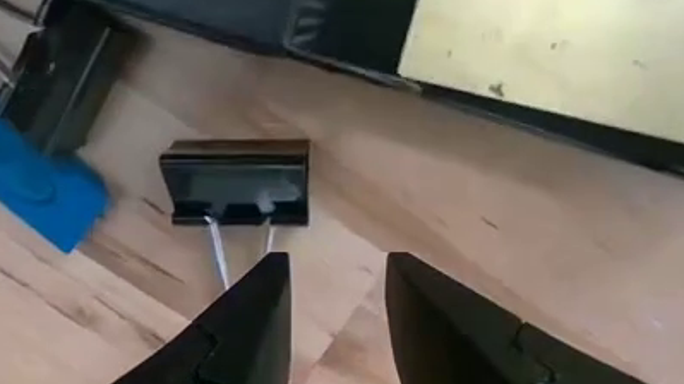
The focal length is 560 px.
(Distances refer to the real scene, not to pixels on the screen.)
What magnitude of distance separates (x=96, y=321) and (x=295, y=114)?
7.6 cm

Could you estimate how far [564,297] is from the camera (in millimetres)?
139

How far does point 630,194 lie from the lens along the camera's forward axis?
0.437 ft

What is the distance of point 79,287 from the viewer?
0.14 m

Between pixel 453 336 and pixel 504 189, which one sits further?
pixel 504 189

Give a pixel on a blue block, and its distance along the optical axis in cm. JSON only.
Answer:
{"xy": [14, 184], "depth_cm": 12.6}

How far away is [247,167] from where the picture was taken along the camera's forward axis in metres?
0.12

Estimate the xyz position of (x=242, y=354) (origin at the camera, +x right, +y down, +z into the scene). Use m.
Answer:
(-0.012, 0.019, 0.065)

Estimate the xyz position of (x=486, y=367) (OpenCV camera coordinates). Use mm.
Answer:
(16, 20, 66)

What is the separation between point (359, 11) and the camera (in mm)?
121

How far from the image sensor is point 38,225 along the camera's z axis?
12.9cm

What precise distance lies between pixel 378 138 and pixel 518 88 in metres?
0.03

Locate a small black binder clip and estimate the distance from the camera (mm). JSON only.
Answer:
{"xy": [234, 186], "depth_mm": 123}

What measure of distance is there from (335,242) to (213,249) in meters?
0.03

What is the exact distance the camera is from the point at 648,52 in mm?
125

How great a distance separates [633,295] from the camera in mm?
139

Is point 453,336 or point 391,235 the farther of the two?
point 391,235

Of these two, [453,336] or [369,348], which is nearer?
[453,336]

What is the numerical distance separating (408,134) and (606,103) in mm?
43
